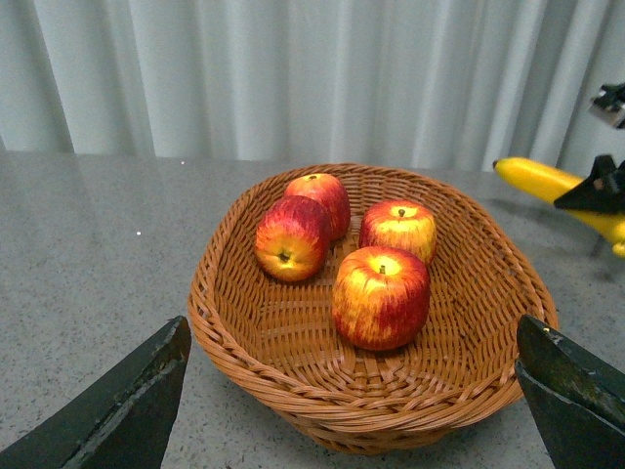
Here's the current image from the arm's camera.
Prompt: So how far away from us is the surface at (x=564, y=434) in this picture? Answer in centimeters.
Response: 8 cm.

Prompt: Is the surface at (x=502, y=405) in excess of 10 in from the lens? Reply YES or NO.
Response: NO.

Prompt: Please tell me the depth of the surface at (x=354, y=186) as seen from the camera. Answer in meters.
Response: 0.46 m.

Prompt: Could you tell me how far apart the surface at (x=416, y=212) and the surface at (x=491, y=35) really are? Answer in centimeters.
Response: 41 cm.

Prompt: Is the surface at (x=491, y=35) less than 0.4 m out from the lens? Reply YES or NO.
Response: NO.

